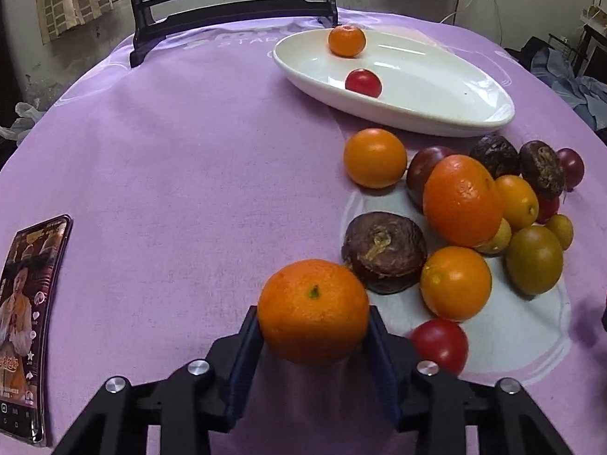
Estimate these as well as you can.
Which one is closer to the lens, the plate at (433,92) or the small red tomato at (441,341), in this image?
The small red tomato.
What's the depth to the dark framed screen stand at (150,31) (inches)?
13.8 inches.
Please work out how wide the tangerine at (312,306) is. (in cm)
4.2 centimetres.
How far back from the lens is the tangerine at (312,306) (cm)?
9.7 centimetres.
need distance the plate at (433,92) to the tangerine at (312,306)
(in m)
0.280 metres.
